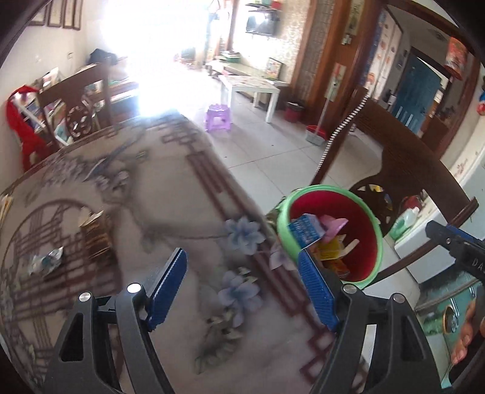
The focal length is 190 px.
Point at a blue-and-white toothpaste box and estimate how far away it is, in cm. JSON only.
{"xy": [305, 232], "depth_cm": 28.1}
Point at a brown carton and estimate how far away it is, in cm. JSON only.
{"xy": [95, 235], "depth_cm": 21.0}
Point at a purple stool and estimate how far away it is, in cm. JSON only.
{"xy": [217, 117], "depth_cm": 172.5}
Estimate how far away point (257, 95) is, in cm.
220.8
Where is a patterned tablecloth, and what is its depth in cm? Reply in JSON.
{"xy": [182, 194], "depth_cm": 31.1}
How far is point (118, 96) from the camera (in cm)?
137.2
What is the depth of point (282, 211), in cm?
34.7
